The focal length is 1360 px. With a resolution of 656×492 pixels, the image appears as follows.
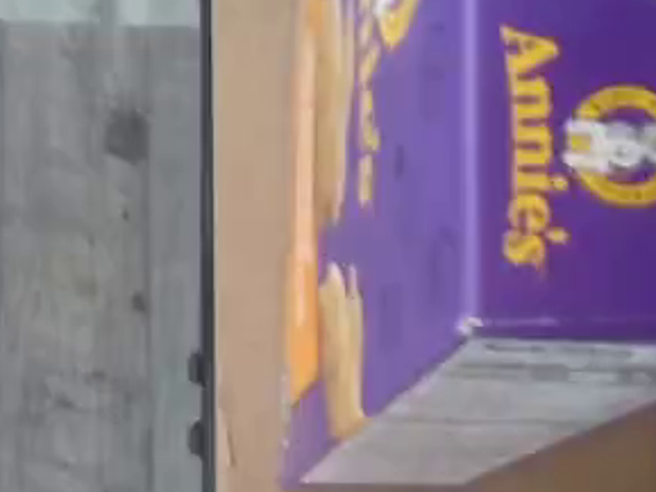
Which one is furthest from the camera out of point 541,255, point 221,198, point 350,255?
point 221,198

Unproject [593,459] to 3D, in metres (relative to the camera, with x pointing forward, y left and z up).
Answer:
(0.370, -0.072, -0.058)

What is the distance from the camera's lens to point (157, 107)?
45.0 centimetres

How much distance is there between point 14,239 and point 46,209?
1.4 cm

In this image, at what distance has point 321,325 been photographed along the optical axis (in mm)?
278

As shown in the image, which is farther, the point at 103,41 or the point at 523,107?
the point at 103,41

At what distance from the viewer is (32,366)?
0.42 m

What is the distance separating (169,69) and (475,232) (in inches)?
11.80

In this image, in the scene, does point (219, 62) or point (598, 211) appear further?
point (219, 62)

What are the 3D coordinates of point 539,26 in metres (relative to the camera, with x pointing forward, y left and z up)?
(0.176, -0.027, 0.028)

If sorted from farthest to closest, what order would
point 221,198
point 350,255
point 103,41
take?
1. point 103,41
2. point 221,198
3. point 350,255

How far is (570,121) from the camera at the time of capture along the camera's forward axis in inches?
6.81

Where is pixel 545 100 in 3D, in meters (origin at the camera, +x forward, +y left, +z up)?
(0.173, -0.027, 0.018)

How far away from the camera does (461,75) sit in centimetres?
17.6

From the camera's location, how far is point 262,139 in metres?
0.38

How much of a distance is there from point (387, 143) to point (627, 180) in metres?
0.05

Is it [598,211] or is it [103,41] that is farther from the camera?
[103,41]

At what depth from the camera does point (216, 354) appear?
1.194 feet

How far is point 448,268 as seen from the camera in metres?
0.17

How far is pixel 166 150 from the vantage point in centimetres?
44.6

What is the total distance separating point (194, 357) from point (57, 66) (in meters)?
0.12
